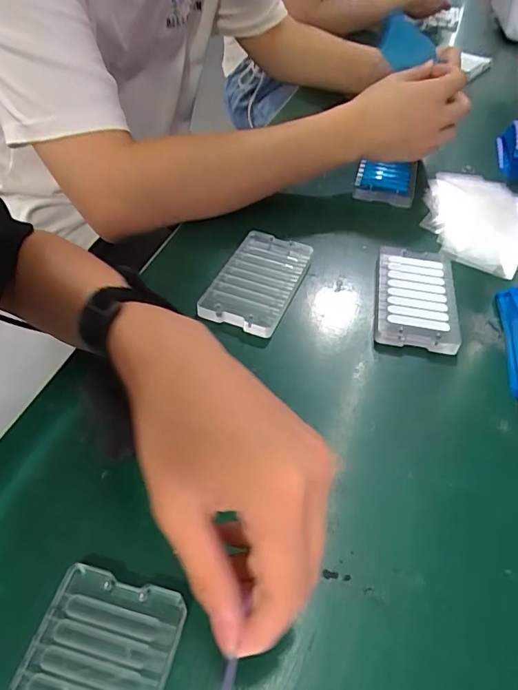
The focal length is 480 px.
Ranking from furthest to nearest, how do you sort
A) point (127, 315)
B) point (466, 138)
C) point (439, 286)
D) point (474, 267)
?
point (466, 138) > point (474, 267) > point (439, 286) > point (127, 315)

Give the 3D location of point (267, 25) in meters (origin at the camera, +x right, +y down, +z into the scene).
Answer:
(0.013, -0.483, 0.720)

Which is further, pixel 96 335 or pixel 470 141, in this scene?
pixel 470 141

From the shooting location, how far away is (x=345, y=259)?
46.6cm

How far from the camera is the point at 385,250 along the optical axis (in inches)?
18.39

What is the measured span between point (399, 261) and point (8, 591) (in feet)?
1.300

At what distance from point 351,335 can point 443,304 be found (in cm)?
9.5

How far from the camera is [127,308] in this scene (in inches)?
9.81

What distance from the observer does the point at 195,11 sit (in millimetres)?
655

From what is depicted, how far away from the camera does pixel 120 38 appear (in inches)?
22.51

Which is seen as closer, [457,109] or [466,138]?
[457,109]

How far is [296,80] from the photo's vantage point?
72.5 centimetres

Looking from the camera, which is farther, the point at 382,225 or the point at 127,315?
the point at 382,225

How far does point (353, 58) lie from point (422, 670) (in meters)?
0.678

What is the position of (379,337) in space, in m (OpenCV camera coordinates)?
(0.100, -0.006, 0.396)

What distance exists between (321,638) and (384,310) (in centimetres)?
25.4

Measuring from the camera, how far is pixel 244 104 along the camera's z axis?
105.3 cm

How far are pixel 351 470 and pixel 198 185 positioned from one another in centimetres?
30.5

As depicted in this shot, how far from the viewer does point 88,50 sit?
1.465 ft

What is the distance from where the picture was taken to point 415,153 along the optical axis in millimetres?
563

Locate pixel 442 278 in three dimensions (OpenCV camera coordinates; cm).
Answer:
(17.0, -6.1, 44.1)

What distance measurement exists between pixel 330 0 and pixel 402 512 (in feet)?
2.911

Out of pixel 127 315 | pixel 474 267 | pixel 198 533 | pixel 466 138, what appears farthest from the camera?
pixel 466 138
